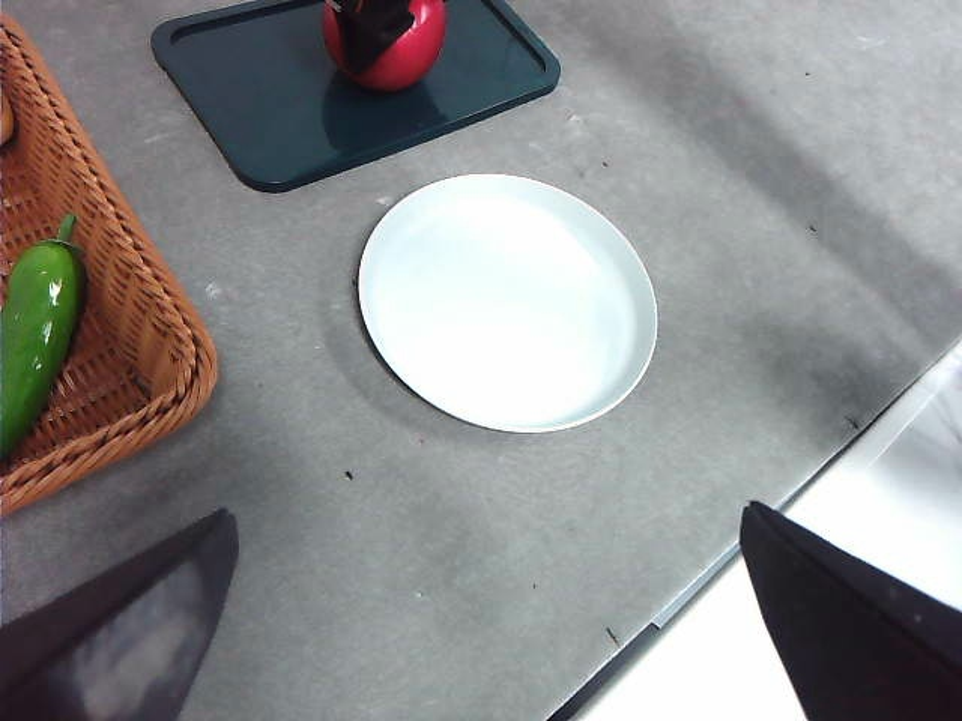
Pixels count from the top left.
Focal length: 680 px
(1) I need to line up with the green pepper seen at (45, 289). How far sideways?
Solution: Something like 218mm to the left.
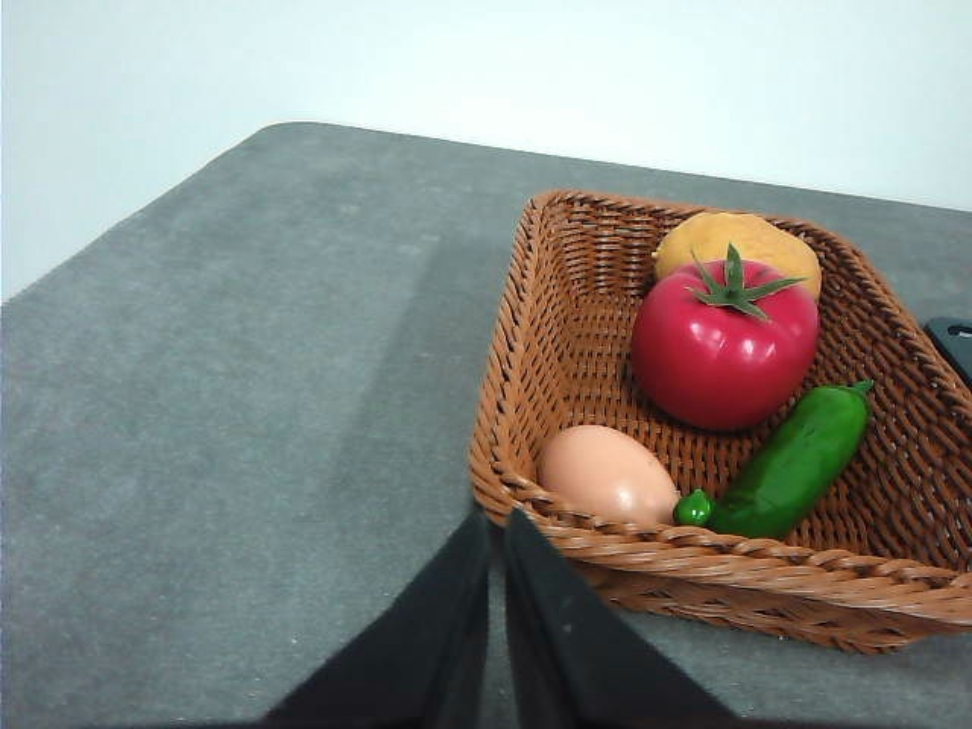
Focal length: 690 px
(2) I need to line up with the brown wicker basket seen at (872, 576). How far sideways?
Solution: Something like 106mm to the right.
